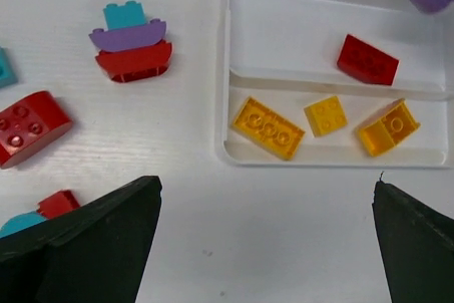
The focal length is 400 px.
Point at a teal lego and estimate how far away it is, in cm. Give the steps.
Position in the image: (127, 15)
Edges: (105, 18), (143, 12)
Size in pixels = √((143 − 105)² + (18 − 12)²) = 38 px
Physical size ≈ 3.1 cm
Depth = focal length × physical size / size in pixels = 400 × 3.1 / 38 = 32.6 cm
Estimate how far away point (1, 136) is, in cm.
28.8
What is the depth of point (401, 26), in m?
0.444
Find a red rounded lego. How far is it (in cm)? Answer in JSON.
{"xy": [25, 127], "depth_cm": 29.3}
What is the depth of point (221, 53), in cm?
35.5
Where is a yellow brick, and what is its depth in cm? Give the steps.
Position in the image: (326, 115)
Edges: (310, 123), (341, 110)
Size in pixels = √((341 − 310)² + (123 − 110)²) = 34 px
Physical size ≈ 3.4 cm
Depth = focal length × physical size / size in pixels = 400 × 3.4 / 34 = 40.0 cm
